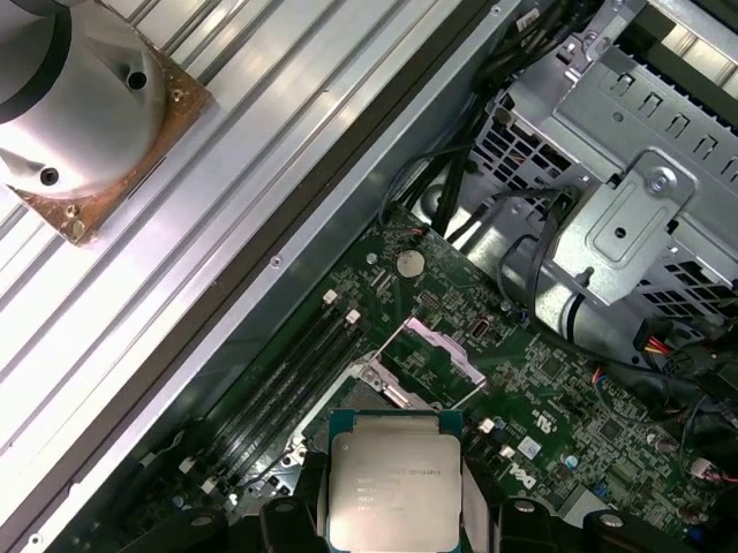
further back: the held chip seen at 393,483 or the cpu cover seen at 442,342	cpu cover
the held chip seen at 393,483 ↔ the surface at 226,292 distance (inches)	3.6
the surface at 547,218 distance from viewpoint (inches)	10.3
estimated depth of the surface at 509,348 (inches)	12.6
